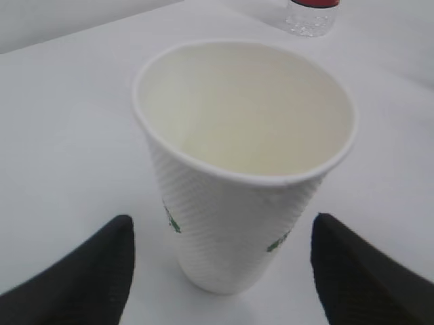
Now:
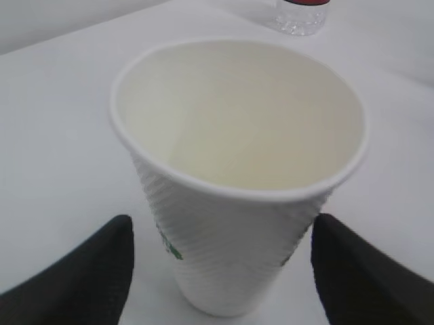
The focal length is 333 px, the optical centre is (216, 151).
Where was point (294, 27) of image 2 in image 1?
[303, 28]
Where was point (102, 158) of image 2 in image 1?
[115, 145]
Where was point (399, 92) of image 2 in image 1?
[401, 94]
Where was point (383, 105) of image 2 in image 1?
[384, 105]
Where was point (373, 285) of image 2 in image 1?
on the gripper
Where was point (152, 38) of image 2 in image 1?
[166, 35]
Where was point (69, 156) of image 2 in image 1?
[85, 142]
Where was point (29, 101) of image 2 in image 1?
[50, 91]
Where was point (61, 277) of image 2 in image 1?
on the gripper
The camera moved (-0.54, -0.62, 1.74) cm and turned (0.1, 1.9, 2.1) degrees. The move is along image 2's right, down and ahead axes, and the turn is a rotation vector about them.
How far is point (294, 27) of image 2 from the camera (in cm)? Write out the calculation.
Match in image 1: (303, 28)
Lens distortion: small
With the camera's turn undone = (303, 28) rotated by (-0.1, -1.9, -2.1) degrees = (287, 27)
Disparity in x = 287 − 294 = -7 px, too small to triangulate
Depth ≈ 40.8 cm
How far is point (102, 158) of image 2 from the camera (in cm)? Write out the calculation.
Match in image 1: (115, 145)
Lens distortion: small
With the camera's turn undone = (115, 145) rotated by (-0.1, -1.9, -2.1) degrees = (103, 149)
Disparity in y = 149 − 158 = -9 px, too small to triangulate
Depth ≈ 25.3 cm
